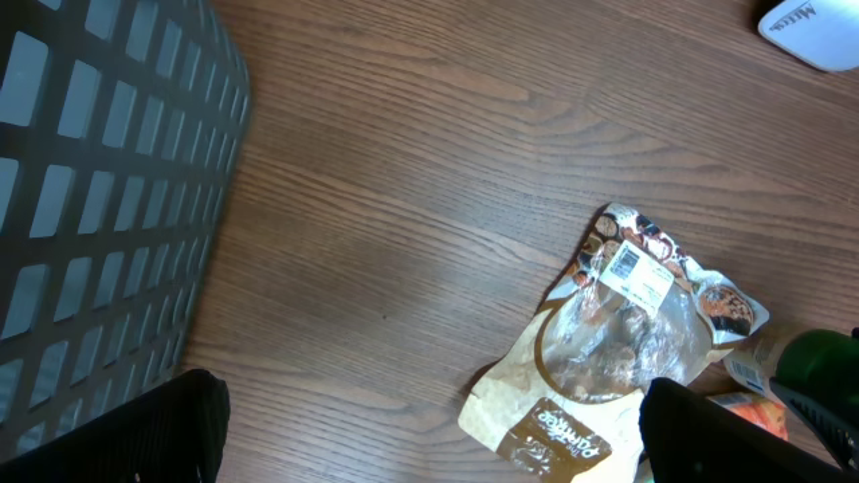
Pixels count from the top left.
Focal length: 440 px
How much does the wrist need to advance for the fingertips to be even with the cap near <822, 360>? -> 163 millimeters.
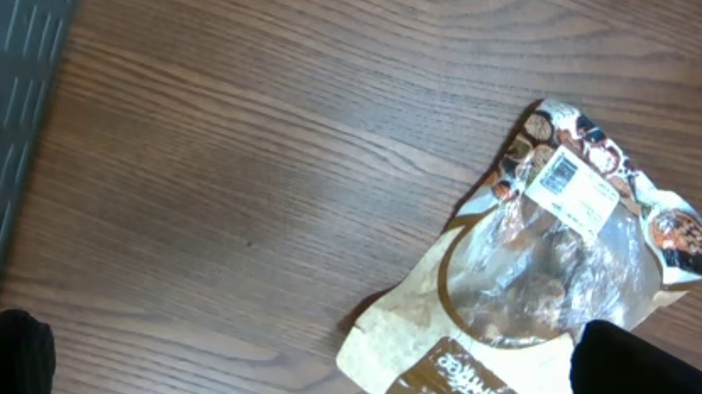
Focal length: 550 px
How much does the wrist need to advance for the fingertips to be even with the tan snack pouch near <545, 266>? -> 210 millimeters.
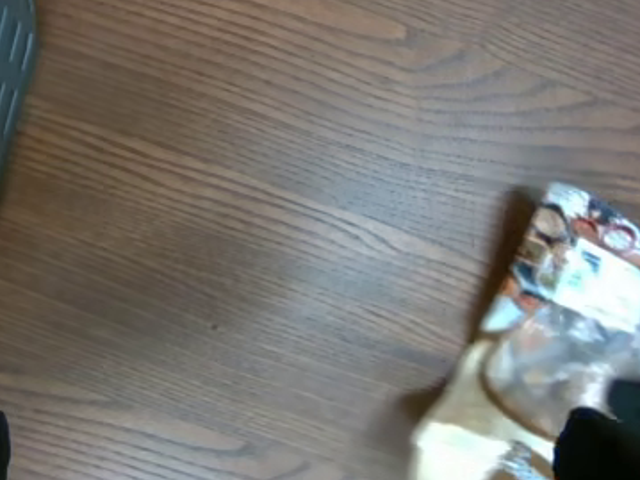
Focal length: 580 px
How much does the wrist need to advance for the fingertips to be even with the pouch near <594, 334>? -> 212 millimeters.
